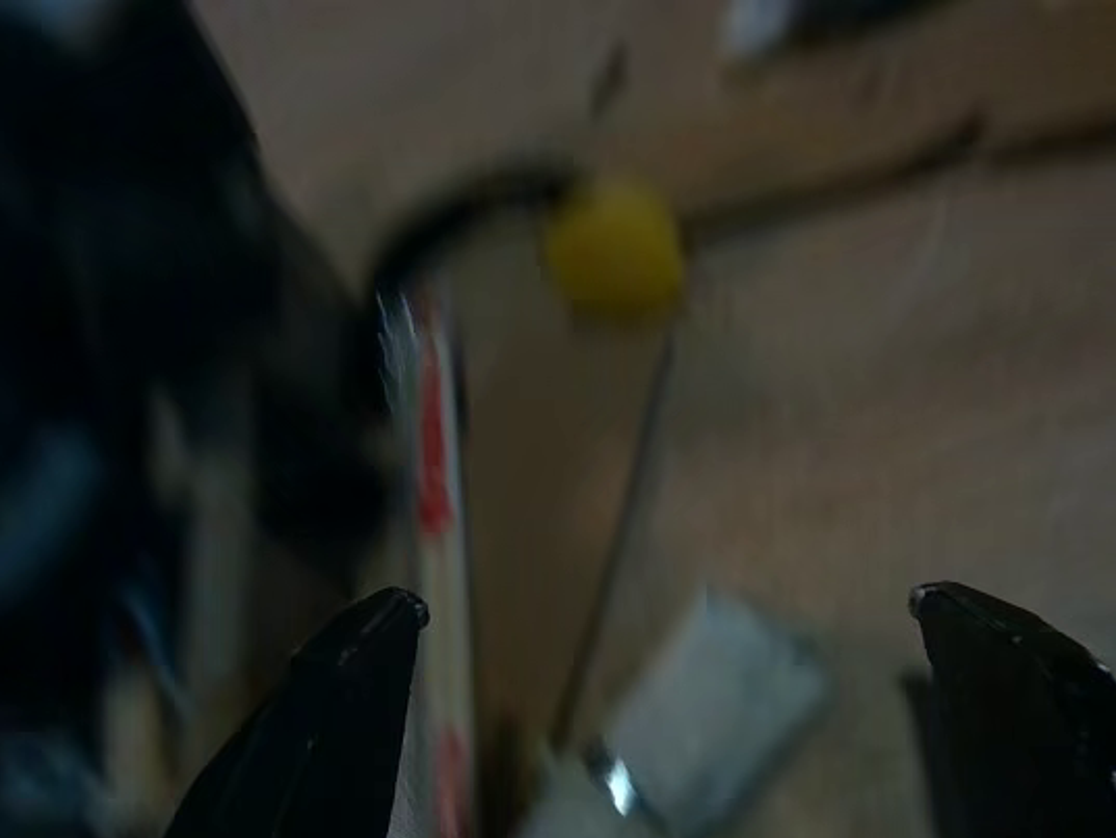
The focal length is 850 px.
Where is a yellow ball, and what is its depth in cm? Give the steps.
Location: (612, 238)
Endpoints: (603, 184), (626, 322)
Span in the image = √((626 - 603)² + (322 - 184)²) = 140 px
Real span ≈ 3.0 cm
Depth = focal length · real span / span in the image = 850 · 3.0 / 140 = 18.2 cm
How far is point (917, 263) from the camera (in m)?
0.173
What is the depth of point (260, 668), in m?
0.143
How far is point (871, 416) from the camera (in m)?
0.162
